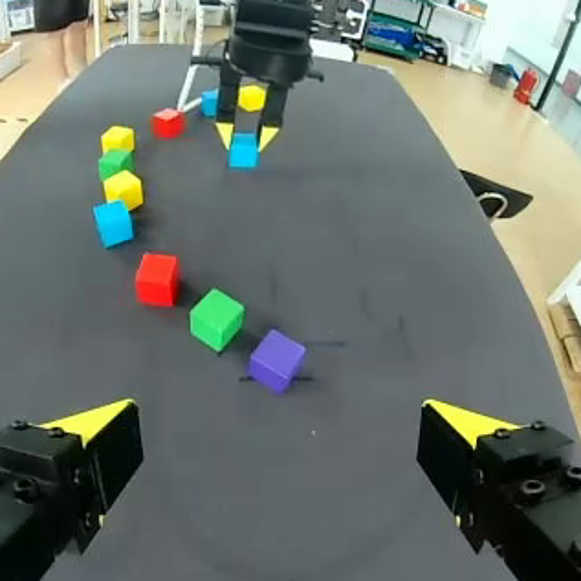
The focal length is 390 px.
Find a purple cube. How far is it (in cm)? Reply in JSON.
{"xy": [274, 360], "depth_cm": 26.3}
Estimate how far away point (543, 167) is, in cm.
242.9
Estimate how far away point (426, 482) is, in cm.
24.1
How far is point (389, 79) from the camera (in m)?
0.78
